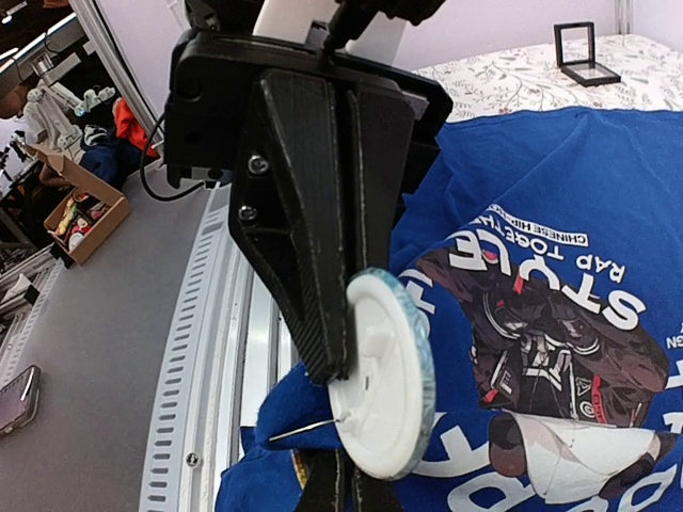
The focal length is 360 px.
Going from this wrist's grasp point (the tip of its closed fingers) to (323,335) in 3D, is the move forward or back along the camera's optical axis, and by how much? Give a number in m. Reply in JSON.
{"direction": "back", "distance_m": 0.018}

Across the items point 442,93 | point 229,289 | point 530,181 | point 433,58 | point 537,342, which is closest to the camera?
point 442,93

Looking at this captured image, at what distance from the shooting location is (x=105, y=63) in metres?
0.509

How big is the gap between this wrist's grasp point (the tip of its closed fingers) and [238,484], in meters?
0.130

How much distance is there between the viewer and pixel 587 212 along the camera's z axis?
0.248m

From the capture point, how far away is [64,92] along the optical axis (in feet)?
2.750

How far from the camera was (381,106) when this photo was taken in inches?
3.87

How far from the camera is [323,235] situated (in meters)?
0.080

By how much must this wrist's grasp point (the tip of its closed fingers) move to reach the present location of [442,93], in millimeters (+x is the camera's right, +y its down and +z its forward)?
(36, -114, 33)

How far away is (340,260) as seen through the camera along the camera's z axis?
0.080m

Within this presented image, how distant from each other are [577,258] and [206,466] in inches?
11.65

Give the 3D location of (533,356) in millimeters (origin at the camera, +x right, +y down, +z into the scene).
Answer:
(109, 59, 185)

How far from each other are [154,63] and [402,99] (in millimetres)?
654

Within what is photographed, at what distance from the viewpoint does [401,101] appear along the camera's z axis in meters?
0.102

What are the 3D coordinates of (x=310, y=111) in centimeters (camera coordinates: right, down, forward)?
(-0.9, -3.6, 8.8)

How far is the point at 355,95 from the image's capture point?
0.318 ft

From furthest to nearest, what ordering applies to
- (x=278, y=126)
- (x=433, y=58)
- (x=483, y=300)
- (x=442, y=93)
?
(x=433, y=58)
(x=483, y=300)
(x=442, y=93)
(x=278, y=126)

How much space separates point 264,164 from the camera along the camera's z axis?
0.101 metres

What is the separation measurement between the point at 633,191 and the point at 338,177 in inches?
11.90

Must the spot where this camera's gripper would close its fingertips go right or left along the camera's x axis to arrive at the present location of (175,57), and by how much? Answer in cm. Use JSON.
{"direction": "left", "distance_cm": 5.2}

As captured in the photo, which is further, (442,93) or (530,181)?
(530,181)

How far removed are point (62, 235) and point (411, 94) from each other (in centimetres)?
64.9

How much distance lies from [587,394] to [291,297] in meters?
0.175

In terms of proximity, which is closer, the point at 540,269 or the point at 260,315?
the point at 540,269

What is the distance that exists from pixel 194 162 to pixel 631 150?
0.384 meters

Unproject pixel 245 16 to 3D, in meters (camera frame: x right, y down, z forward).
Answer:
(-0.047, -0.116, 0.147)

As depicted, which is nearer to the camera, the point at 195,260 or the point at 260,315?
the point at 260,315
